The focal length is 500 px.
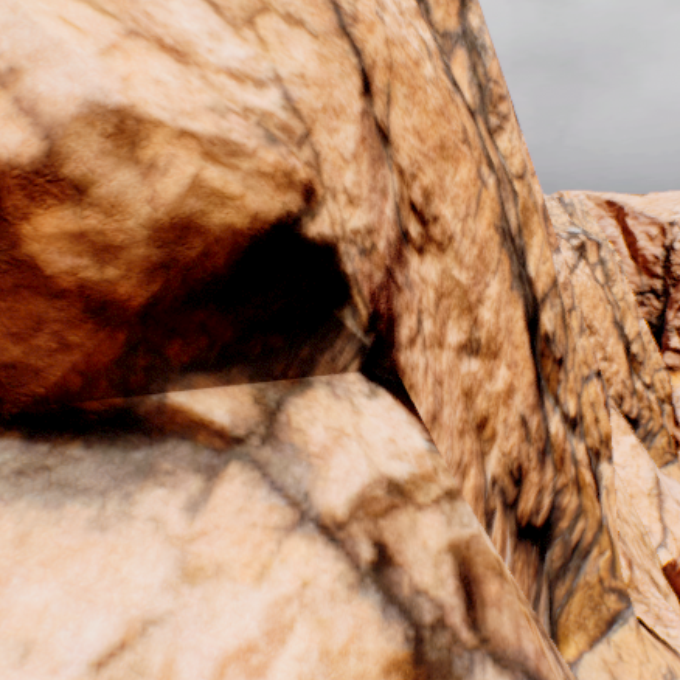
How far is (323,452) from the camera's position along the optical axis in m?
3.87

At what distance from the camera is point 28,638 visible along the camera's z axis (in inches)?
112

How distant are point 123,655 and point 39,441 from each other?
1.32m

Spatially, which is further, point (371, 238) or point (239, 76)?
point (371, 238)

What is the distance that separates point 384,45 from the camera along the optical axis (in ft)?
18.4

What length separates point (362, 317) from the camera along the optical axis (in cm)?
445

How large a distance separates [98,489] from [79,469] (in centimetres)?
18

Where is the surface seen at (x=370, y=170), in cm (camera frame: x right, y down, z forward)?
(32, -176, 492)

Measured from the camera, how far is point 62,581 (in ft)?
9.87

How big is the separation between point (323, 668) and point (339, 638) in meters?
0.16

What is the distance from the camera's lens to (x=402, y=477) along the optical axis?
12.8 ft

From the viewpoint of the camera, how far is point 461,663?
10.9 ft

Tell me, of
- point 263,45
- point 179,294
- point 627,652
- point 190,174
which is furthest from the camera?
point 627,652

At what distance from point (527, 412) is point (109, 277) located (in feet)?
24.7

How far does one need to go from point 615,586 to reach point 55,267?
13559mm

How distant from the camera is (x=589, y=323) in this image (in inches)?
1156

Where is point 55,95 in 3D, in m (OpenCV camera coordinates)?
(-1.58, -1.39, 2.86)

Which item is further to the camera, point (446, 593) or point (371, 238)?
point (371, 238)

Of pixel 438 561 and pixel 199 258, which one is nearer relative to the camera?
pixel 199 258

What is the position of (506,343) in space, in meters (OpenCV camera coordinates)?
(2.84, 0.04, 8.16)

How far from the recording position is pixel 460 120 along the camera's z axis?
7252mm

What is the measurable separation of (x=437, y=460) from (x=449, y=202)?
13.0ft

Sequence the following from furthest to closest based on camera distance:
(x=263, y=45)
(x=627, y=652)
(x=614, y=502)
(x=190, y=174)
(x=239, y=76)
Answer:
(x=614, y=502) → (x=627, y=652) → (x=263, y=45) → (x=239, y=76) → (x=190, y=174)
